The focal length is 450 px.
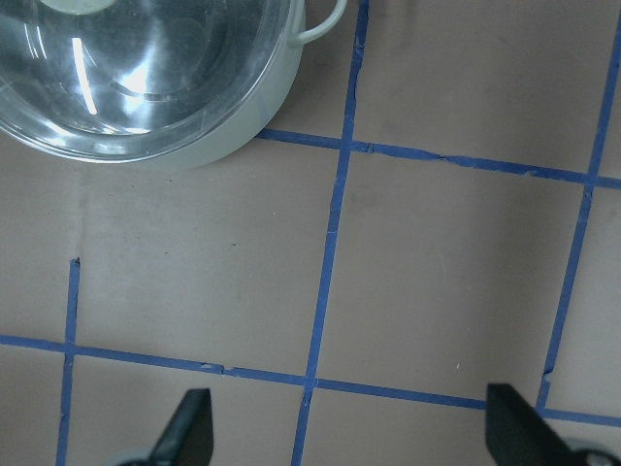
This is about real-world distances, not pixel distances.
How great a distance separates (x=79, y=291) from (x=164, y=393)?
133 mm

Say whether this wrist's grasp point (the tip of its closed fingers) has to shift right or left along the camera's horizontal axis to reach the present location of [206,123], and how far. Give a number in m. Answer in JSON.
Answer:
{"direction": "left", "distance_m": 0.082}

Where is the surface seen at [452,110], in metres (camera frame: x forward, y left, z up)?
(0.417, -0.131, 0.115)

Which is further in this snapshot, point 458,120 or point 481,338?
point 481,338

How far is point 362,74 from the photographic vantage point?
413 mm

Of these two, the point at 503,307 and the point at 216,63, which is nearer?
the point at 216,63

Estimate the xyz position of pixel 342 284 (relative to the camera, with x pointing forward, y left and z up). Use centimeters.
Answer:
(44.2, -3.0, -4.9)

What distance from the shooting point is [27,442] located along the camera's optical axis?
46.6 cm

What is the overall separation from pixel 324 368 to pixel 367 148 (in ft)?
0.728

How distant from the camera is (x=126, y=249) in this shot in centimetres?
43.7

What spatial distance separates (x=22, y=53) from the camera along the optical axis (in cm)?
32.3

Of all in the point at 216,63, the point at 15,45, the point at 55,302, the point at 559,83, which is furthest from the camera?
the point at 55,302

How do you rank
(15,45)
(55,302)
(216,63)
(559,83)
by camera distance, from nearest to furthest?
(15,45) → (216,63) → (559,83) → (55,302)

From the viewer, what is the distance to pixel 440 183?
1.402 feet

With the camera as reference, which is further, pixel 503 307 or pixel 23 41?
pixel 503 307

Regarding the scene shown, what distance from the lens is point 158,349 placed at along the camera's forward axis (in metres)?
0.451

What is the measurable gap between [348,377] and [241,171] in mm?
231

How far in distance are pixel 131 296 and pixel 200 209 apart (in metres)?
0.112

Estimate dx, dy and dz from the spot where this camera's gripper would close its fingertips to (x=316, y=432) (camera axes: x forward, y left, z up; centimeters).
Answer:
(30.4, 0.7, -14.7)

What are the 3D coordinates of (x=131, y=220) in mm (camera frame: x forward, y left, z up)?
(433, 173, 13)

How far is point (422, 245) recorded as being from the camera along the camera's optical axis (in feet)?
1.431

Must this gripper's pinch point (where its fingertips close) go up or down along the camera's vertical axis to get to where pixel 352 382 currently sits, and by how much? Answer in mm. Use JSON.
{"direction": "down", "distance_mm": 93}

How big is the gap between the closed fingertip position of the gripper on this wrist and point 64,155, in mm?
251

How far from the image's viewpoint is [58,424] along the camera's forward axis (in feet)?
1.521

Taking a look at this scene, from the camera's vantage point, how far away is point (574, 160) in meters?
0.424

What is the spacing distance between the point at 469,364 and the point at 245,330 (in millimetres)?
228

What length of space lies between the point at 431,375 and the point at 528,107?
10.83 inches
